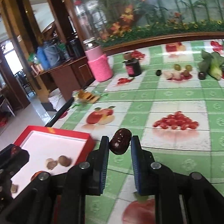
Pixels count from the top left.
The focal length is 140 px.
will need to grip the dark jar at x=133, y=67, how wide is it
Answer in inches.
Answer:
About 2.1 inches.
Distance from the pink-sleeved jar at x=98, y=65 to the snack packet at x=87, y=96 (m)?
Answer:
approx 0.147 metres
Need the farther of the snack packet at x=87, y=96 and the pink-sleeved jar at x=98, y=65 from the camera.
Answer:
The pink-sleeved jar is the farther one.
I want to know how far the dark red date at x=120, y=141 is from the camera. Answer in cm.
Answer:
12.0 centimetres, roughly.
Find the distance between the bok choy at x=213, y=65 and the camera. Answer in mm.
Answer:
The bok choy at x=213, y=65 sits about 321 millimetres away.
